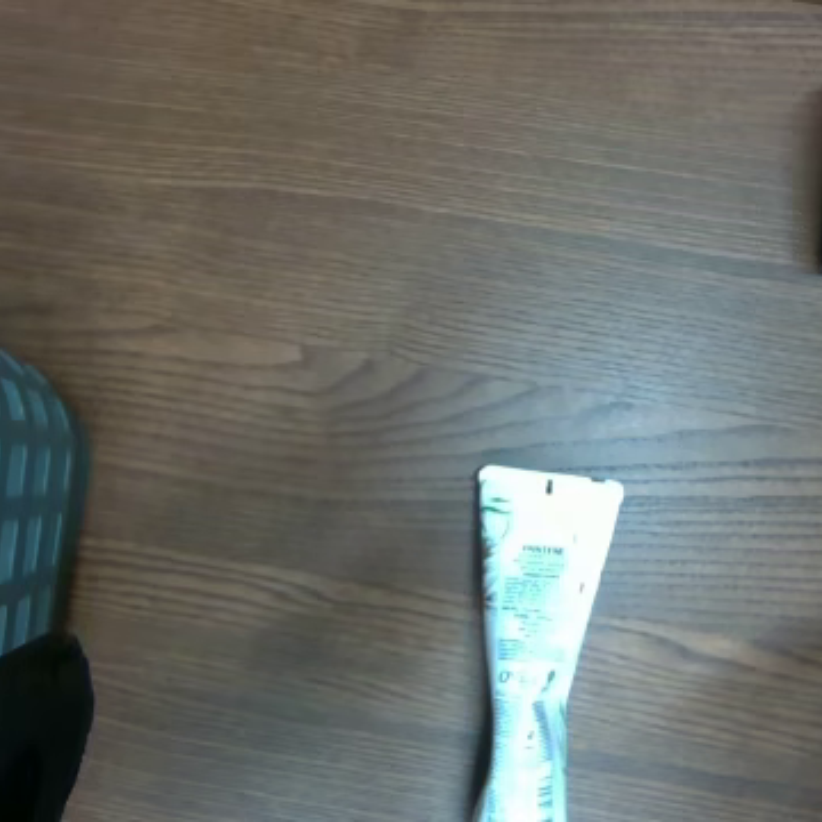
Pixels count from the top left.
The along-axis distance from the fingertips to the white tube works out to 260 mm.
Horizontally, the white tube is offset from the gripper to the right.
